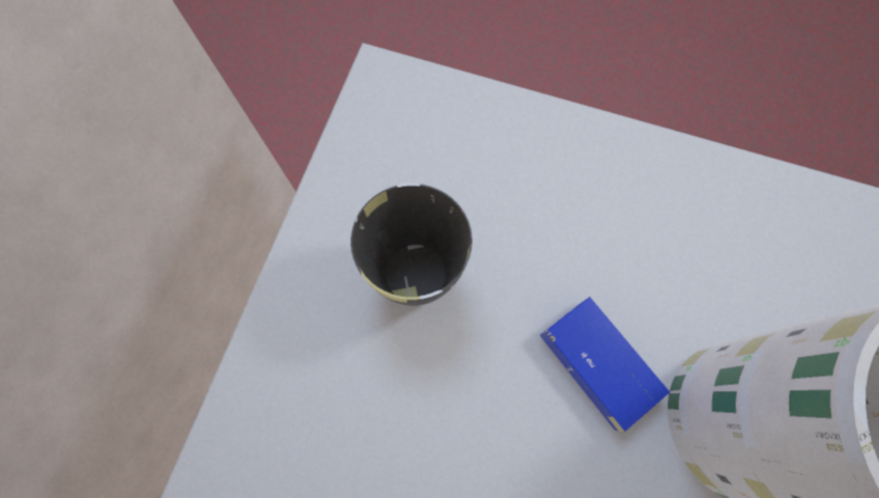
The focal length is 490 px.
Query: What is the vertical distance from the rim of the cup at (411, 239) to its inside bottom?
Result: 3.5 inches
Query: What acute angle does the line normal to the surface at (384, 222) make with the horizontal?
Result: 9°
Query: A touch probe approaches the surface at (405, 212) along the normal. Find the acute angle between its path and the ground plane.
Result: 8°
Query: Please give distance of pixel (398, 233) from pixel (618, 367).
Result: 7.7 inches
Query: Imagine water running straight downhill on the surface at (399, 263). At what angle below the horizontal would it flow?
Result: 0°
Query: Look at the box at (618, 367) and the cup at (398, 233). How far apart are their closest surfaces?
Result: 3.1 inches
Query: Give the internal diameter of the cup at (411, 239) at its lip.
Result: 3.0 inches
